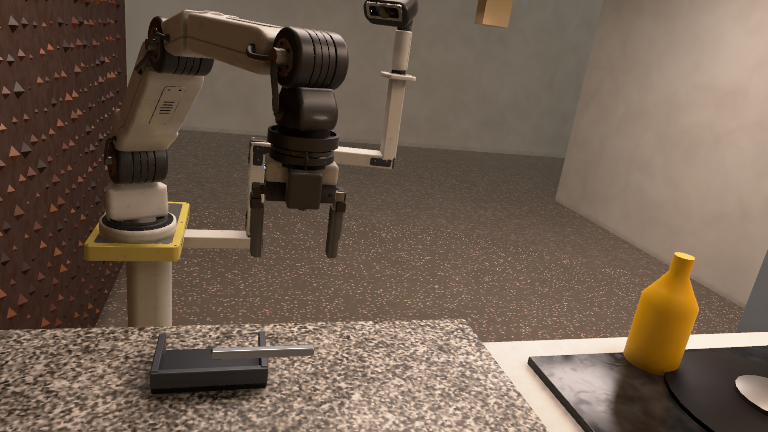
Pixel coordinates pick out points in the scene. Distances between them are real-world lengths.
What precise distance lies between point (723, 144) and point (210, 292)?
361.9 centimetres

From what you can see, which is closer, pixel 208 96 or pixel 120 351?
pixel 120 351

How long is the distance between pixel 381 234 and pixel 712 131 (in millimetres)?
2552

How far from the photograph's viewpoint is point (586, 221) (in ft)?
16.795

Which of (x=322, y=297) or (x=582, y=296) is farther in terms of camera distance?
(x=582, y=296)

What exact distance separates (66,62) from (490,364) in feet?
6.081

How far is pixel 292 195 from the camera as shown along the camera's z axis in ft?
1.636

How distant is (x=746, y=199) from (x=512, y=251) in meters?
1.602

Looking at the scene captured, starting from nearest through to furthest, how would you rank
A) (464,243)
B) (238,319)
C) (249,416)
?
(249,416)
(238,319)
(464,243)

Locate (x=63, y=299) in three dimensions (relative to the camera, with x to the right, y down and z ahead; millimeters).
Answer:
(-1188, 309, 1965)

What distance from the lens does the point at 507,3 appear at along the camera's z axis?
8.524 feet

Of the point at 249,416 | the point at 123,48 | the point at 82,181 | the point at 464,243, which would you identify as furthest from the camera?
the point at 464,243

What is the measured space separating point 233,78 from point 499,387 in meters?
6.520

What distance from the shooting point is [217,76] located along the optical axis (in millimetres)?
6609

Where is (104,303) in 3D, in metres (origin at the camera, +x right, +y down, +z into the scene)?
(-1.389, 0.435, 2.635)

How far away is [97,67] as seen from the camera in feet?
7.682

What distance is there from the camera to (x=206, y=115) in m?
6.733

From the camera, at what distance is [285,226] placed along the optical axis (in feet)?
13.053

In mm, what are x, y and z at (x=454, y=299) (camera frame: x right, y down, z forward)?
(424, 502, 3187)

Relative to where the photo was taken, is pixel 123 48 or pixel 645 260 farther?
pixel 645 260

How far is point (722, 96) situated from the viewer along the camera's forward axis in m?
3.819

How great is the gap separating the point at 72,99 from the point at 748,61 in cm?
406.2

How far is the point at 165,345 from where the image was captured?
76.2cm
